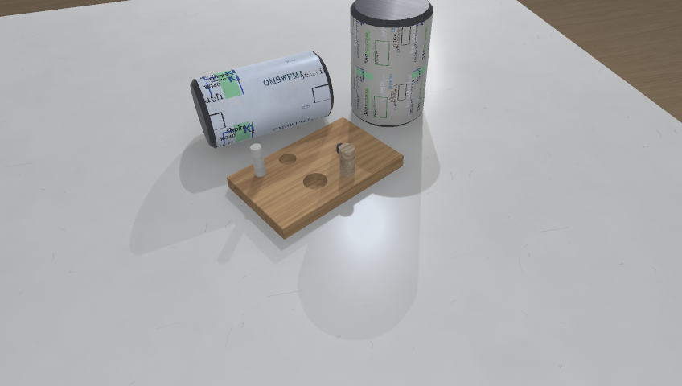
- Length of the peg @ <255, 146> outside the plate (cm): 3
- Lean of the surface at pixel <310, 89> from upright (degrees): 27
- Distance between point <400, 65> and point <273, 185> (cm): 16
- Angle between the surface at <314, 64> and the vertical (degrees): 66
